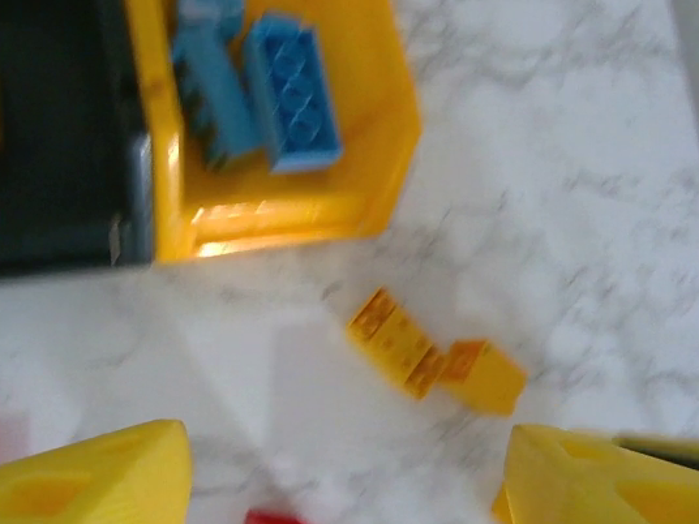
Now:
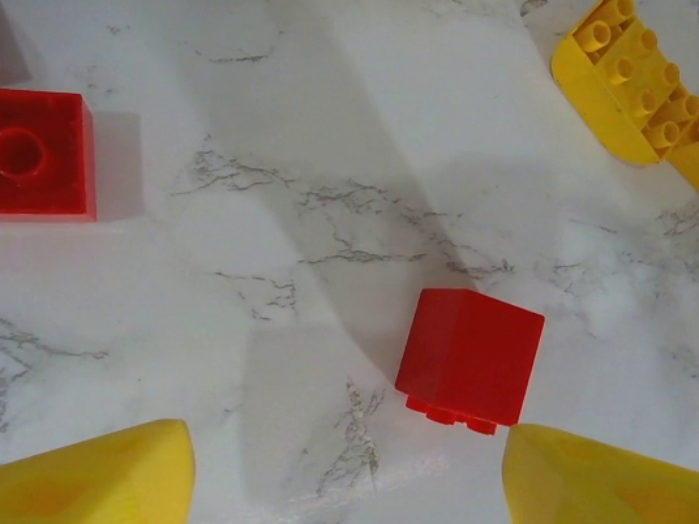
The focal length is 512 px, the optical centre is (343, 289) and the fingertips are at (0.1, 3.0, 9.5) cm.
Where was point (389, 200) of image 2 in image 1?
[222, 446]
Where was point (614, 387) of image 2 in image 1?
out of view
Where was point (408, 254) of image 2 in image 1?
[238, 484]
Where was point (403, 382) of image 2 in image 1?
out of view
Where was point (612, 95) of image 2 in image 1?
[381, 362]
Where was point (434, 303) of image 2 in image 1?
out of view
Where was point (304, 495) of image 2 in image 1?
out of view
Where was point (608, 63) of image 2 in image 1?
[377, 341]
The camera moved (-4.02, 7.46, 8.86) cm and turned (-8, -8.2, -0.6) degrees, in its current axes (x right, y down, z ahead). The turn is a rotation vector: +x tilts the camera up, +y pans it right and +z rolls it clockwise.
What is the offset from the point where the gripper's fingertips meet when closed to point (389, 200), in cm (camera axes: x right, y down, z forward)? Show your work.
Match in image 1: (222, 446)
Lens distortion: small
With the camera's turn undone = (222, 446) rotated by (8, 8.2, 0.6) degrees = (299, 367)
Parallax in y = 367 - 200 = 167 px
Pixels from centre = 367 - 289 = 78 px
Depth = (focal length * move down - pixels from centre * move ahead) / parallax = (512 * 7.46 - 78 * 8.86) / 167 = (3819.52 - 691.08) / 167 = 3128.44 / 167 = 18.7 cm
Right of the camera = (x - centre x) * depth / focal length = (389 - 343) * 18.7 / 512 = 1.7 cm
Down from the camera = (y - centre y) * depth / focal length = (200 - 289) * 18.7 / 512 = -3.3 cm
From the fingertips = (right, down, depth) - fingertips = (1.7, -3.3, 18.7) - (0.1, 3.0, 9.5) = (1.6, -6.3, 9.2) cm
Would closing now pinch that exact spot? no
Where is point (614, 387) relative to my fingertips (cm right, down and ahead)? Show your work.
Match in image 1: out of view, so can't triangulate
Depth by eye: about 21.7 cm
Right of the camera = (x - centre x) * depth / focal length = (614 - 343) * 21.7 / 512 = 11.5 cm
Down from the camera = (y - centre y) * depth / focal length = (387 - 289) * 21.7 / 512 = 4.2 cm
From the fingertips = (right, down, depth) - fingertips = (11.5, 4.2, 21.7) - (0.1, 3.0, 9.5) = (11.4, 1.2, 12.2) cm
Would closing now pinch that exact spot? no
